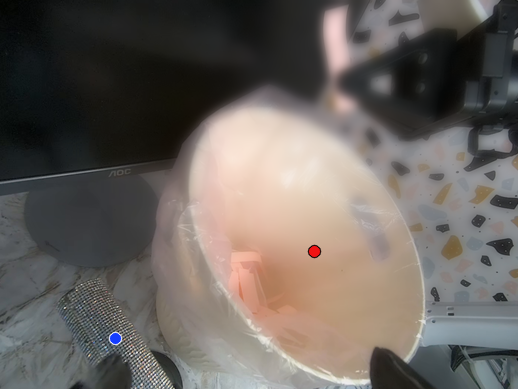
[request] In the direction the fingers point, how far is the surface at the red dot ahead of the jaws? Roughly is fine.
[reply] 10 inches
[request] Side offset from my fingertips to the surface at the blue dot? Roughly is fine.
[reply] Left by 4 inches
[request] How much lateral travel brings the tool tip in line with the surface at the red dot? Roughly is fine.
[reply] Right by 4 inches
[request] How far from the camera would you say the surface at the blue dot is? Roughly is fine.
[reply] 8 inches
